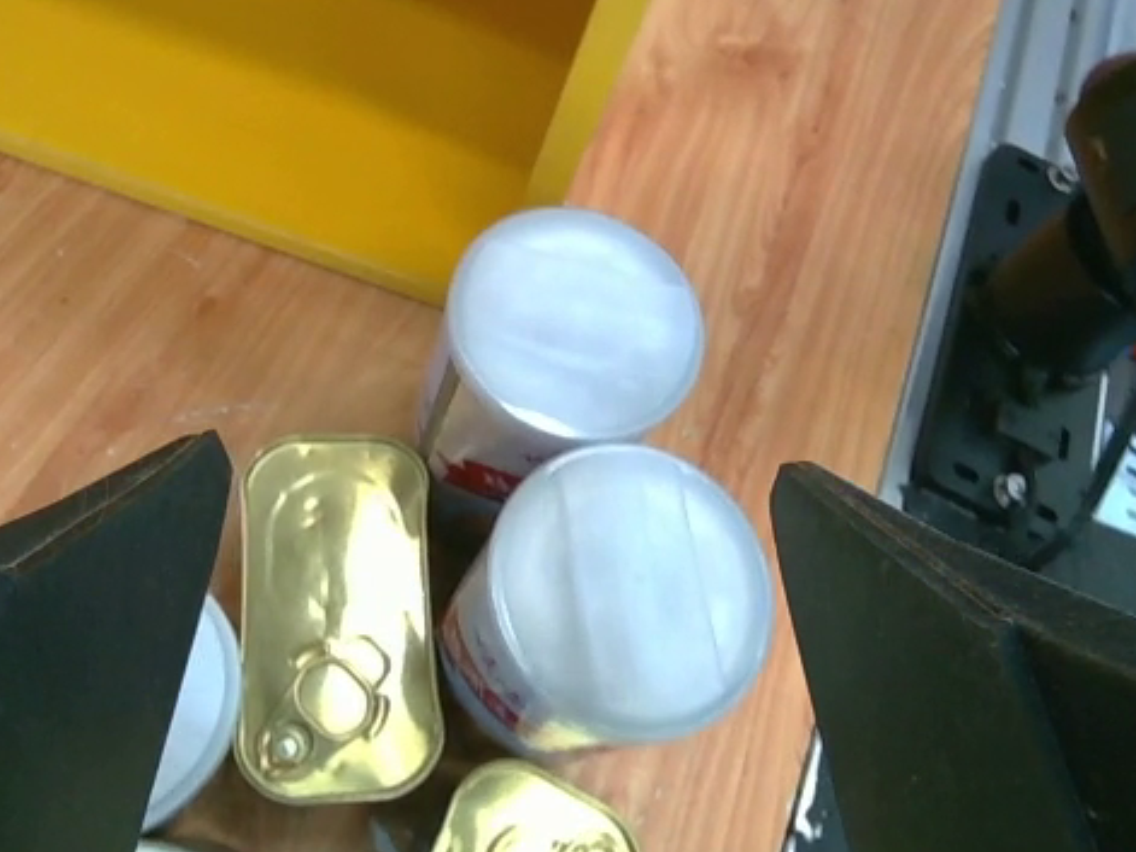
<question>What would the can at (338, 693) measure tip to tip (centimetres)? Tell me briefly.</question>
<answer>Estimated 9.9 centimetres.</answer>
<question>Grasp planning: width of the white plastic lid at (575, 319) (centimetres)? Tell me briefly.</question>
<answer>Around 6.4 centimetres, I'd say.</answer>
<question>narrower than 10 centimetres, the can at (338, 693)? Reply YES or NO.</question>
<answer>YES.</answer>
